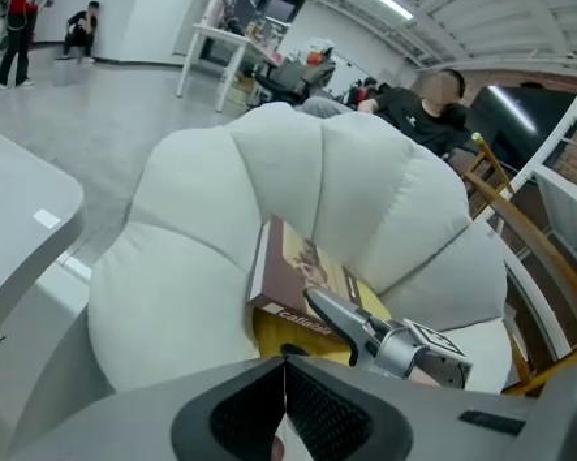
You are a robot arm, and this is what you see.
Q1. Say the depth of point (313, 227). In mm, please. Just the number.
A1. 447

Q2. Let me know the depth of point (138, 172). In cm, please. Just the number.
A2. 73.1

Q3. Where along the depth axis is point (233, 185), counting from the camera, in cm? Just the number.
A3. 28.6

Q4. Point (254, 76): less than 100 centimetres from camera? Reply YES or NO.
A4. NO

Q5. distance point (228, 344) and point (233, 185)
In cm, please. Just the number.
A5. 21.4

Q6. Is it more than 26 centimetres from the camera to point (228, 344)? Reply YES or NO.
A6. NO

